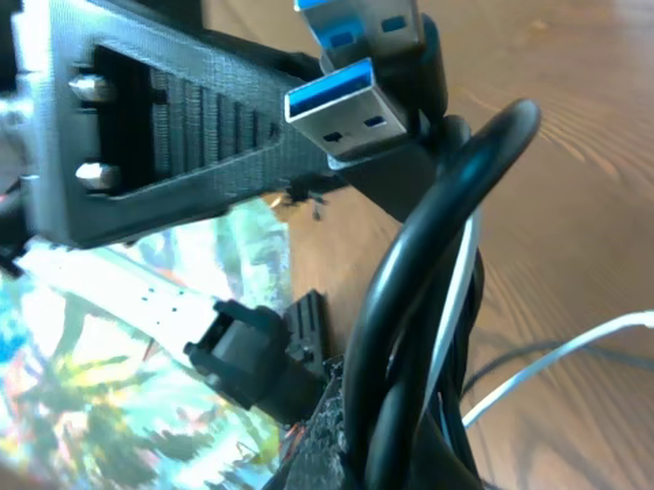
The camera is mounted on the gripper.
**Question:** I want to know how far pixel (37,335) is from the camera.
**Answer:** 1138 millimetres

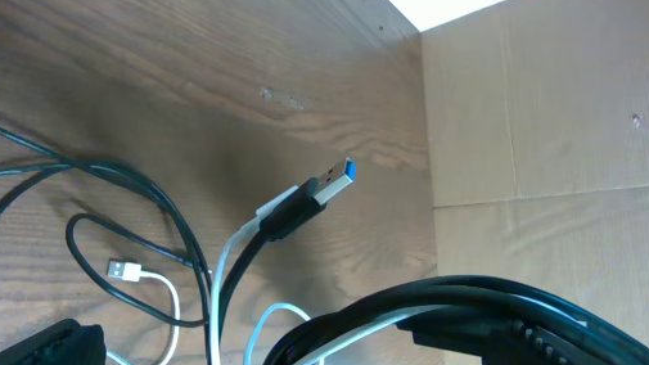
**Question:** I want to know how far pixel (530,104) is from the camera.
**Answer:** 836 millimetres

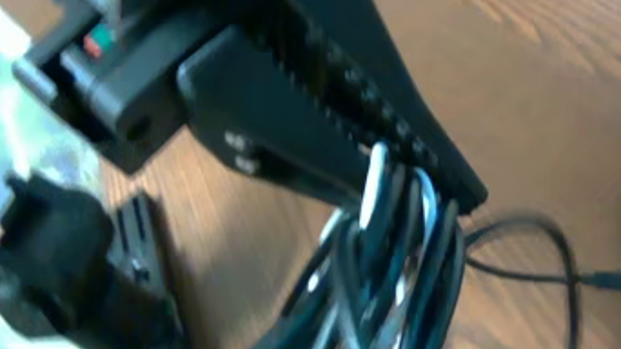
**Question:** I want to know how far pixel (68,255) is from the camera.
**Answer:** 388 millimetres

